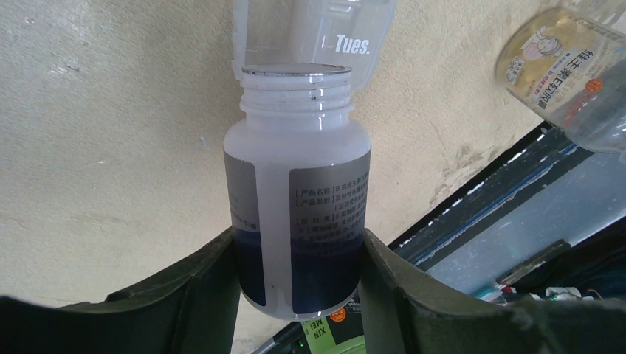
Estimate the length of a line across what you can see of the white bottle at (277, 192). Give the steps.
True size ≈ 4.5 cm
Endpoints: (229, 192), (366, 192)
Apparent size = 366 − 229 = 137 px
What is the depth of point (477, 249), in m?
0.443
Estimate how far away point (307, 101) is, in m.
0.088
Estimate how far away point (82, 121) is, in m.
0.129
